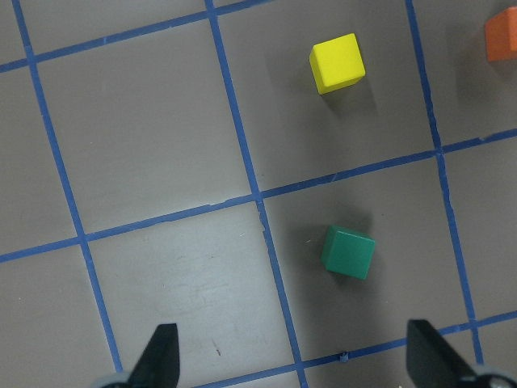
[request] If the items were listed from top to bottom as they appear in the image, would the green block at (347, 254) come before the yellow block at (336, 61)?
(A) yes
(B) no
[reply] B
[request] Say someone nudges the green block at (347, 254) straight toward the middle of the picture. Would it slide right or left?
(A) right
(B) left
[reply] B
